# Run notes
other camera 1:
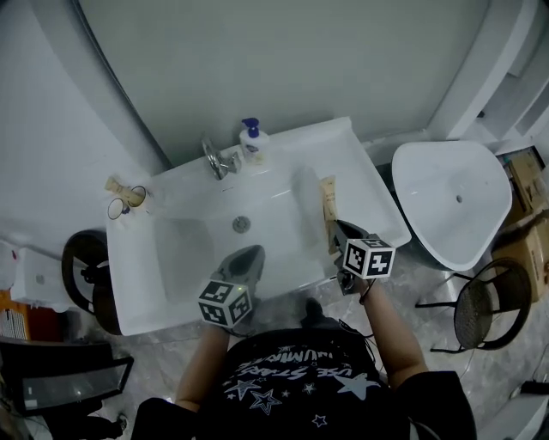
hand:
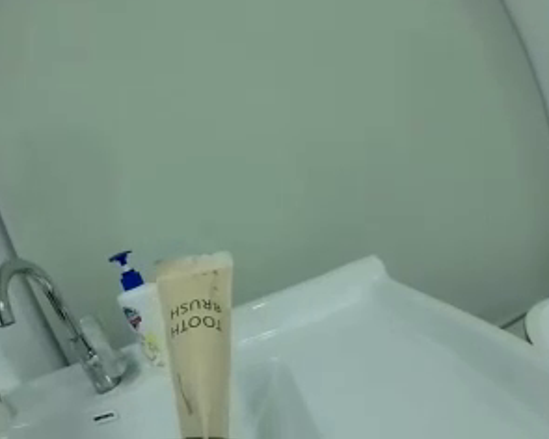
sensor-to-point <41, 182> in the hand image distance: 52.4 centimeters
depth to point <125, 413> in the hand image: 31.2 centimeters
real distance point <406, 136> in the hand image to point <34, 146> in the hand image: 84.1 centimeters
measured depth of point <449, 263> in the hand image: 66.7 centimeters
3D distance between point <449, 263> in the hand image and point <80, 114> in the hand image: 92.0 centimeters
